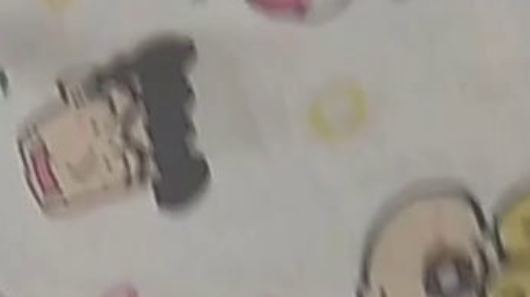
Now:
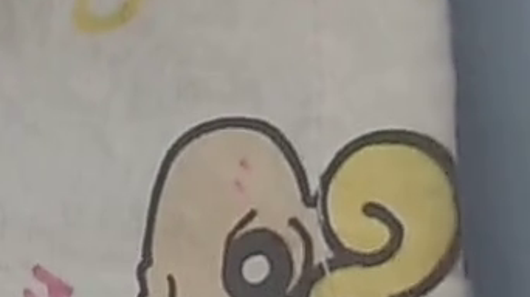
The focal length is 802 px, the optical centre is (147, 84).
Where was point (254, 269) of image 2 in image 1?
[447, 280]
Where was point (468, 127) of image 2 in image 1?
out of view
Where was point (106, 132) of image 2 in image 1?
[340, 202]
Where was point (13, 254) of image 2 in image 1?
out of view
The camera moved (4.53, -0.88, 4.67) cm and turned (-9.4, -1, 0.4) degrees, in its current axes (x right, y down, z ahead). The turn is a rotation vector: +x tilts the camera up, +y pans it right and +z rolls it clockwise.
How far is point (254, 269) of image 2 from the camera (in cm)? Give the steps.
Same point in image 1: (447, 280)
Lens distortion: too large to triangulate
Depth by eye ≈ 9.3 cm
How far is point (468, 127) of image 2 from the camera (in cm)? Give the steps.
Same point in image 1: out of view, so can't triangulate
Depth by eye ≈ 8.1 cm
